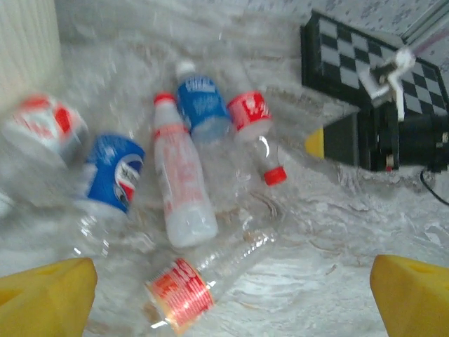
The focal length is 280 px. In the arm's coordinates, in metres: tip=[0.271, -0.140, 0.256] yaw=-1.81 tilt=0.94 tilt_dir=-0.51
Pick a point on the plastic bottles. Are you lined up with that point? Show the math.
Plastic bottles: at (184, 190)
Spot straight below the gripper: (161, 290)
Gap right in the image ≈ 0.014 m
Gap up in the image ≈ 0.101 m
Image right, in the arm's axes = (cos(yaw), sin(yaw)) = (cos(-1.81), sin(-1.81)) = (-0.237, -0.972)
Image up, in the arm's axes = (-sin(yaw), cos(yaw)) = (0.972, -0.237)
Move = gap right × image right + gap up × image up = 0.014 × (-0.237, -0.972) + 0.101 × (0.972, -0.237) = (0.095, -0.038) m
Goal = tip + move = (0.271, -0.140) + (0.095, -0.038) = (0.366, -0.178) m
Distance to move = √(0.095² + (-0.038)²) = 0.102 m
Lined up (within 0.02 m)? 0.102 ≥ 0.02, so no
